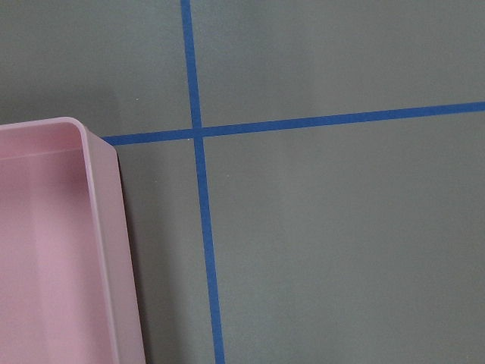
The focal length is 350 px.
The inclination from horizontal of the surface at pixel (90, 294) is 0 degrees.
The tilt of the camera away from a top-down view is 2 degrees.
